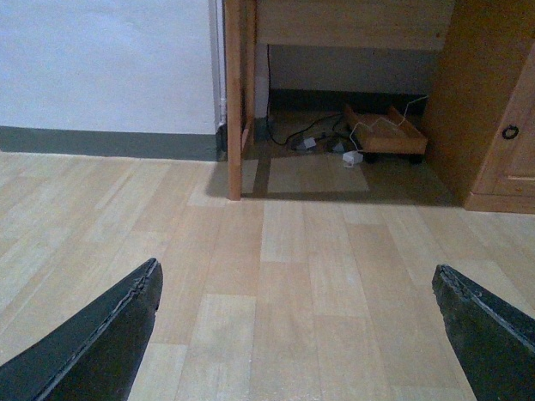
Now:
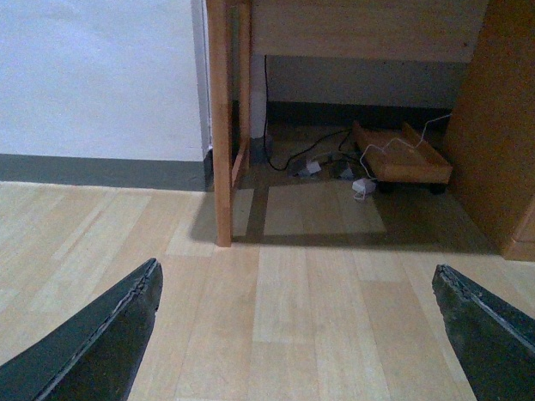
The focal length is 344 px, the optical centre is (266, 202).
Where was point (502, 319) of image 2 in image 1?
on the gripper
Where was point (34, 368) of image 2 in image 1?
on the gripper
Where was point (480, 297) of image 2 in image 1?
on the gripper
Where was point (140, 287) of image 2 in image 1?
on the gripper
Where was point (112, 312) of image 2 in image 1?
on the gripper
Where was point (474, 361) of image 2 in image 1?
on the gripper
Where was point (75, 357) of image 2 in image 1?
on the gripper
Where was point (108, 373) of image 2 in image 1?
on the gripper
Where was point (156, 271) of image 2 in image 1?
on the gripper
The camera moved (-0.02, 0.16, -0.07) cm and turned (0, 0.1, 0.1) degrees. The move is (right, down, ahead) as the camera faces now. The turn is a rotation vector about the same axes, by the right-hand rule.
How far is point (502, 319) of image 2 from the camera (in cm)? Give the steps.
Match in image 1: it moves with the camera, so can't triangulate
Depth ≈ 7.5 cm
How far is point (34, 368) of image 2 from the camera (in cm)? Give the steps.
Match in image 1: it moves with the camera, so can't triangulate
Depth ≈ 6.0 cm
